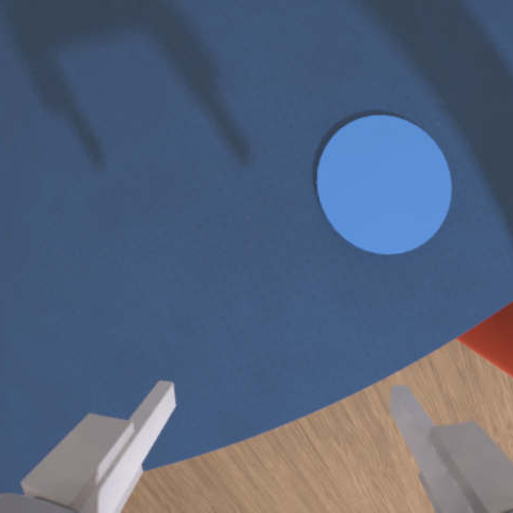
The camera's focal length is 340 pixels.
the coaster near <384, 184> forward separation from fingertips along the gripper's pointing direction - 10 cm.
the coaster near <384, 184> vertical offset from gripper line, tool frame - Up: 10 cm.
approach-axis distance from the fingertips to point <122, 177> - 10 cm.
